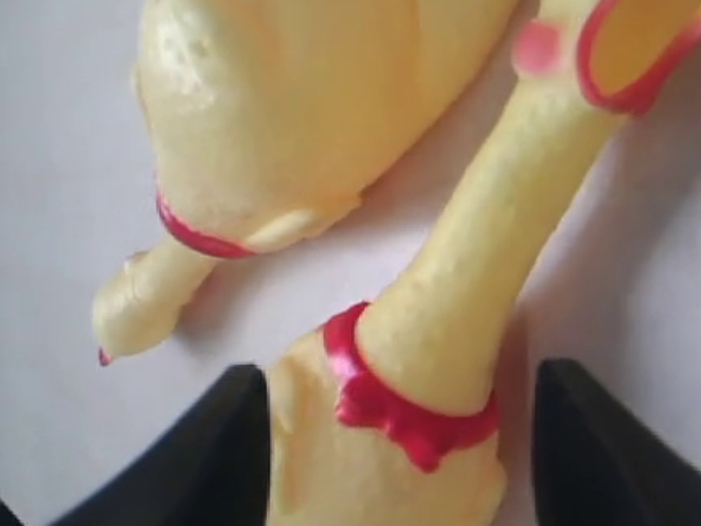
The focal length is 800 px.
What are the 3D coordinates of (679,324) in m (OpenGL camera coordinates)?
(0.077, -0.015, -0.187)

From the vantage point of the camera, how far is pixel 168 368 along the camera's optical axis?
432mm

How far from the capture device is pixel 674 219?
0.18 m

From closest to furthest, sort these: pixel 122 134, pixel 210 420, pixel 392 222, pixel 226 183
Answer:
pixel 210 420 → pixel 226 183 → pixel 392 222 → pixel 122 134

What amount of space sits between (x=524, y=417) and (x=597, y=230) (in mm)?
61

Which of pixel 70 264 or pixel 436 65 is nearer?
pixel 436 65

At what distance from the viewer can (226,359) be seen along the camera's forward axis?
37.7 cm

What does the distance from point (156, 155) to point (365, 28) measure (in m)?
0.09

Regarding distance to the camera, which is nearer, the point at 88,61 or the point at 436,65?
the point at 436,65

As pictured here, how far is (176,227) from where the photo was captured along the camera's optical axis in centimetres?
27.8

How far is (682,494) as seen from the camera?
0.08 m

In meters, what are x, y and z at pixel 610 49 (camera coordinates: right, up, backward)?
(0.049, 0.040, -0.147)

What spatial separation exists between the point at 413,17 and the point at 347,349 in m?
0.09

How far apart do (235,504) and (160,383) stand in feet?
1.16

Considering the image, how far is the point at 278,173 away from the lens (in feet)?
0.70

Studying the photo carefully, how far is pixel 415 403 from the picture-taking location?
0.19m

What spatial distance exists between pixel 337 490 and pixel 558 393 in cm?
11.2

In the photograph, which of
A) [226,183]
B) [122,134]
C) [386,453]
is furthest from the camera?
[122,134]

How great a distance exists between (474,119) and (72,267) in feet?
1.28

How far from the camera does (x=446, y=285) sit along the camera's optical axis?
7.44 inches

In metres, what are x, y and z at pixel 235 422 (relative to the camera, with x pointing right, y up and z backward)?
(-0.014, -0.019, -0.099)

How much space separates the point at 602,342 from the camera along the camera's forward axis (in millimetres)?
205

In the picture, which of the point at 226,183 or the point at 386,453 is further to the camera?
the point at 226,183
